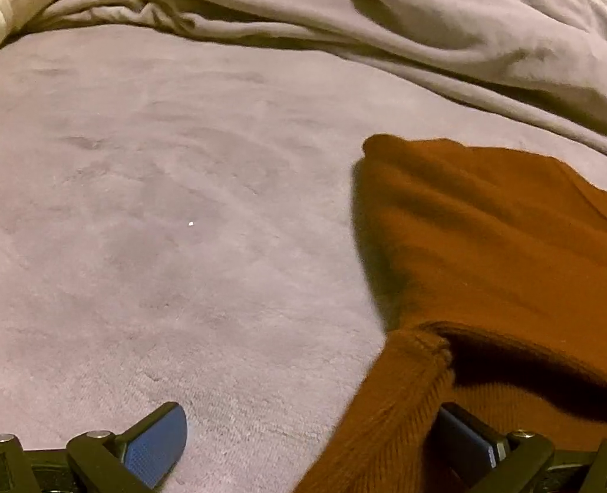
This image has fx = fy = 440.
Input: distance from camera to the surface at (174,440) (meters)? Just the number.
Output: 0.122
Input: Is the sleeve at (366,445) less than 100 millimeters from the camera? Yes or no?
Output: no
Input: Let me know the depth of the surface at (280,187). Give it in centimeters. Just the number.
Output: 26.2
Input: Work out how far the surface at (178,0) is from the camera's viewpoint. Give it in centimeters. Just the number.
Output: 50.2
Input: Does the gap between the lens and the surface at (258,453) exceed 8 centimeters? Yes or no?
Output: yes
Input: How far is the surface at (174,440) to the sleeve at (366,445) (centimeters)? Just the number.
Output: 5.9
